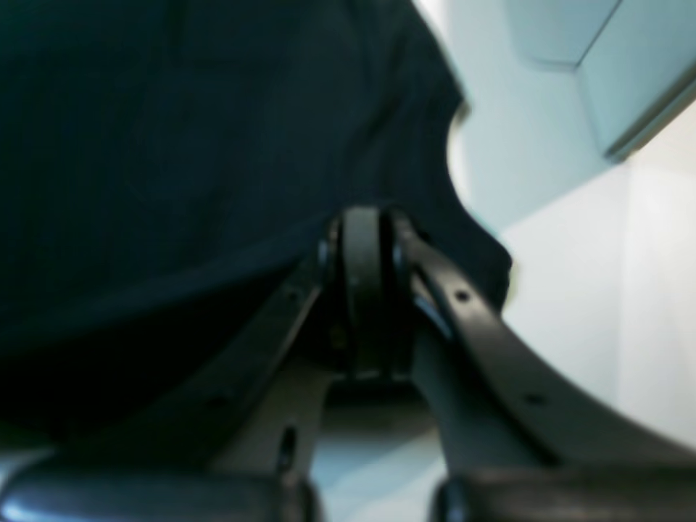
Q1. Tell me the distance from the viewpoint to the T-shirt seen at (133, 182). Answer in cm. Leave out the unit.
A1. 29.3

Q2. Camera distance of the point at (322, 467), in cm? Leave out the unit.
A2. 22.7

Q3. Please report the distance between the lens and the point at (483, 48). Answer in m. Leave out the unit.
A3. 0.366

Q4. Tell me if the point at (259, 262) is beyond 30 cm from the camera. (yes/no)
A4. no

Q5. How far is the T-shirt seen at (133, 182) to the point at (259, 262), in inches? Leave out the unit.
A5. 4.7

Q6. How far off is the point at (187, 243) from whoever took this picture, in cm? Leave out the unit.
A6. 26.9

